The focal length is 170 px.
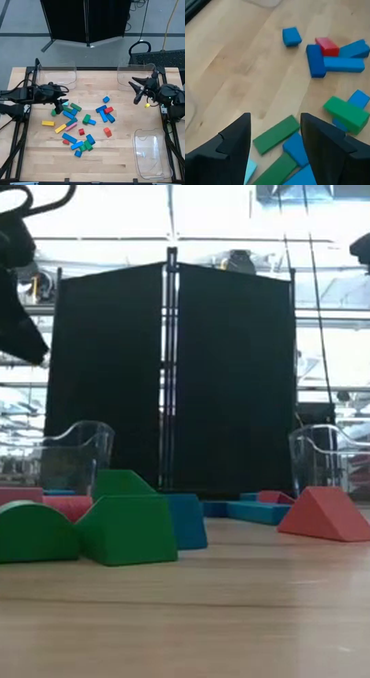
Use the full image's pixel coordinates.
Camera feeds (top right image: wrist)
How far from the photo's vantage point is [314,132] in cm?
8.5

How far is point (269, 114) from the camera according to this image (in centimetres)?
27.5

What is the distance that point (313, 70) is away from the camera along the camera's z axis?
12.29 inches

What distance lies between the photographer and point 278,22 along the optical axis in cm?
38.9

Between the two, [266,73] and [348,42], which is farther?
[348,42]

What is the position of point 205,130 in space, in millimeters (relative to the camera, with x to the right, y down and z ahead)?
(-113, 59, 250)

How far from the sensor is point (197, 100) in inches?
10.74

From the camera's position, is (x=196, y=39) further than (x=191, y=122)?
Yes

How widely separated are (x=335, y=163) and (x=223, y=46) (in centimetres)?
32.8

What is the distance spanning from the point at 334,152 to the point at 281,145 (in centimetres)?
19.4

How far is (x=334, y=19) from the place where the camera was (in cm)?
41.1

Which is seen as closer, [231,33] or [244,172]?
[244,172]

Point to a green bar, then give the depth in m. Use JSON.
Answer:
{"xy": [275, 134], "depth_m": 0.246}

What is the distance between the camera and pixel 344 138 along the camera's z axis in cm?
7.2

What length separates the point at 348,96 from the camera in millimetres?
309

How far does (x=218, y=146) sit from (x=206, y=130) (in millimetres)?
211

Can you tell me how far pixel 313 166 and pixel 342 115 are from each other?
18.4cm

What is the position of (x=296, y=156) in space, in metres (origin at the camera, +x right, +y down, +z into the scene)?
(0.026, 0.088, 0.229)
